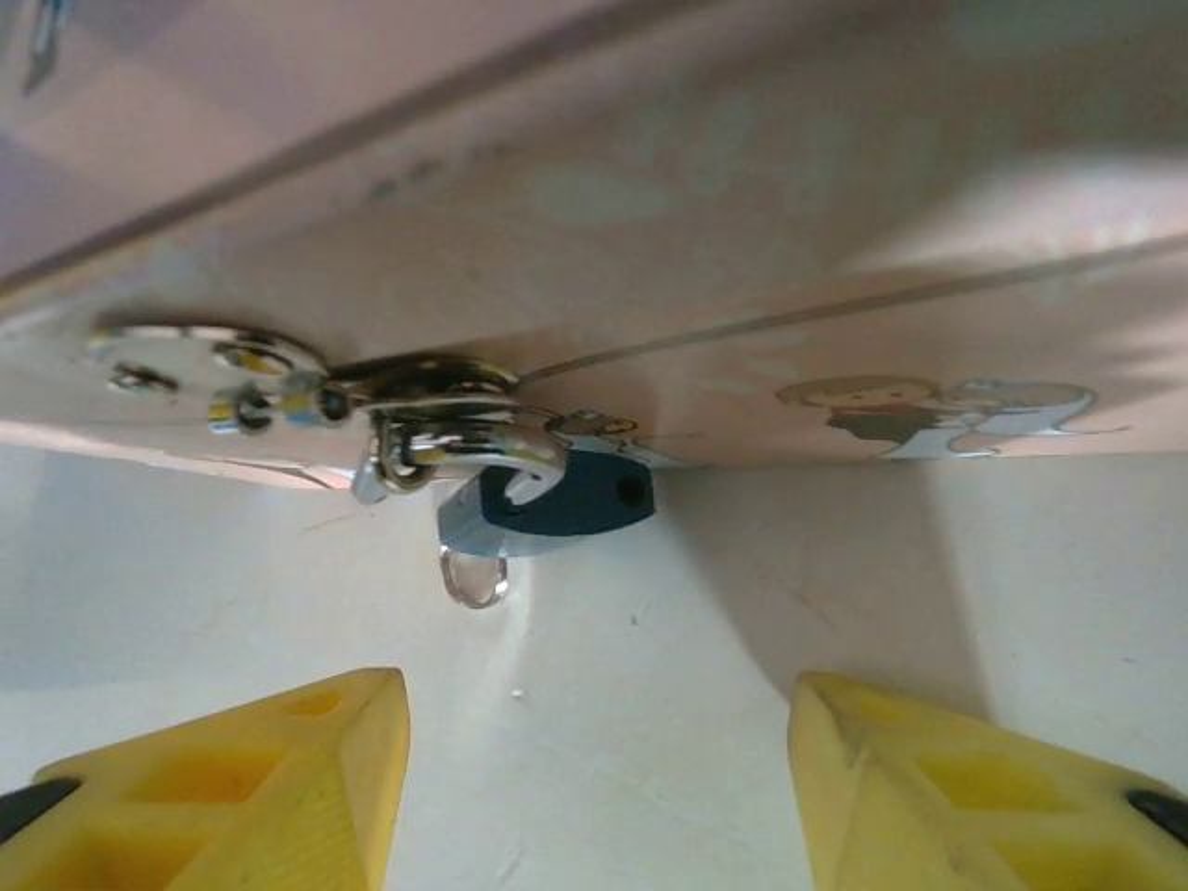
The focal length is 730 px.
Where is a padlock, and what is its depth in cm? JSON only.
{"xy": [604, 492], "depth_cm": 9.5}
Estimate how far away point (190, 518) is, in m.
0.194
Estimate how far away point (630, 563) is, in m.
0.116
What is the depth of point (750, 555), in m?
0.105
